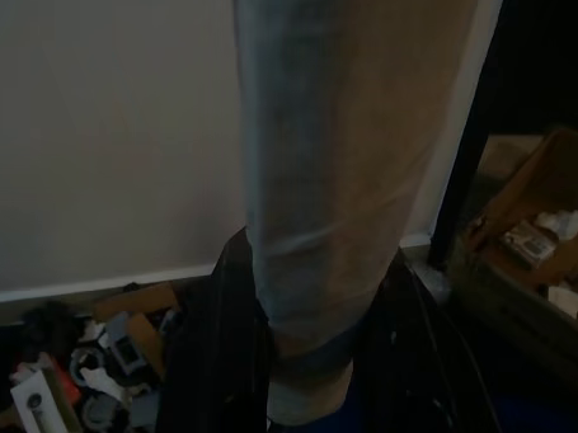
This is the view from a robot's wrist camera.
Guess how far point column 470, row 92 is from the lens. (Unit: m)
0.553m
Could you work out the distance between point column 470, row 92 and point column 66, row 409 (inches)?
24.7in
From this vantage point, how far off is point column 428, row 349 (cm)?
6.7cm
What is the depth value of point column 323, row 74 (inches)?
2.4in
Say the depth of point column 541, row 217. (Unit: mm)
767mm
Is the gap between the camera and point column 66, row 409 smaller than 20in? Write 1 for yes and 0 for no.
0
